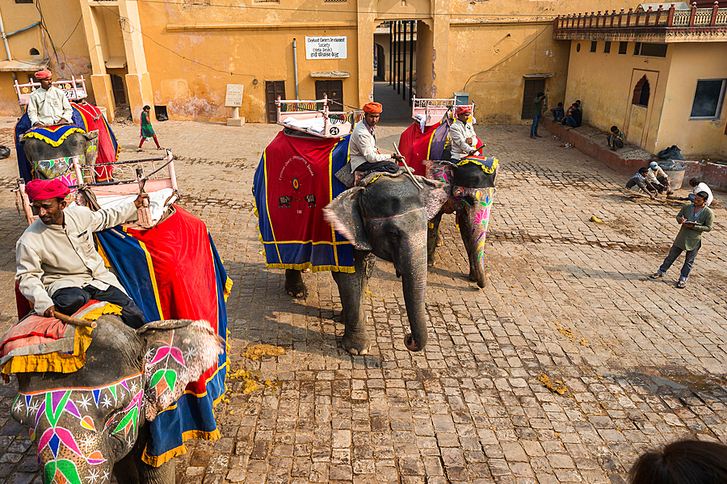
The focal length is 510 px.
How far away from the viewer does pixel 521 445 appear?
4968 mm

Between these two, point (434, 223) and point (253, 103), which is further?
point (253, 103)

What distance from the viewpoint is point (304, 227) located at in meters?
6.77

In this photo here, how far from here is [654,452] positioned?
180cm

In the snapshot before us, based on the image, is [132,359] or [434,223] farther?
[434,223]

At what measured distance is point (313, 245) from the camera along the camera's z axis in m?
6.72

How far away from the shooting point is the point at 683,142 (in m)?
15.6

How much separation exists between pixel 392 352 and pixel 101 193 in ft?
12.5

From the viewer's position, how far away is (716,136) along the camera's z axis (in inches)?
613

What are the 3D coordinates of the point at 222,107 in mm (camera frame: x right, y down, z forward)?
(-6436, -6153, 23163)

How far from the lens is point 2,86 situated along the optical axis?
893 inches

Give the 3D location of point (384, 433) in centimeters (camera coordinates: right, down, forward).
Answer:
(21, 190, 512)

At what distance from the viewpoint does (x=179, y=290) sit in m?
3.99

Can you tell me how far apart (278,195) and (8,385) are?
3.81 m

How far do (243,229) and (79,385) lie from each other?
25.3 ft

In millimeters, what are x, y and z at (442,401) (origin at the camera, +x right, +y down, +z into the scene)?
(848, 1718, 5580)

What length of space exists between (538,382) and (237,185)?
970 centimetres

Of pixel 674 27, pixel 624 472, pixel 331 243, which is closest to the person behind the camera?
pixel 624 472

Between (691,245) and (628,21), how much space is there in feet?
36.4

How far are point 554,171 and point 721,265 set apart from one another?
6693mm

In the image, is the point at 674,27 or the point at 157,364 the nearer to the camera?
the point at 157,364

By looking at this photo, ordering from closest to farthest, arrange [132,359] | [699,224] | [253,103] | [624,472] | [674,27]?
[132,359]
[624,472]
[699,224]
[674,27]
[253,103]

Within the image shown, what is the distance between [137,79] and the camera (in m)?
21.8
